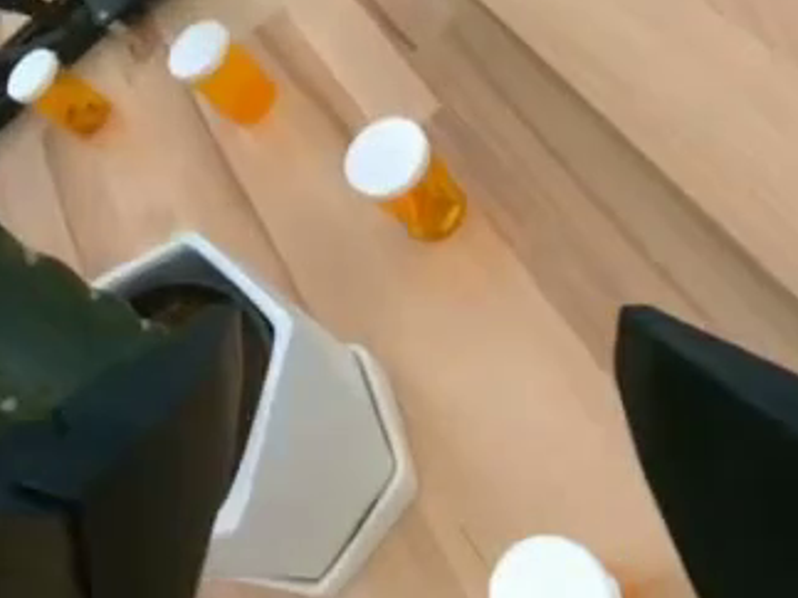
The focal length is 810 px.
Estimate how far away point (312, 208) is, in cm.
50.2
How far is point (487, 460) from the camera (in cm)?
38.1
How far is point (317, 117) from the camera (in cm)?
53.5
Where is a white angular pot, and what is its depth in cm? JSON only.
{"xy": [327, 478], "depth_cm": 33.0}
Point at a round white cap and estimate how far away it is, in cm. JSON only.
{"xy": [201, 45], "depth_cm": 51.8}
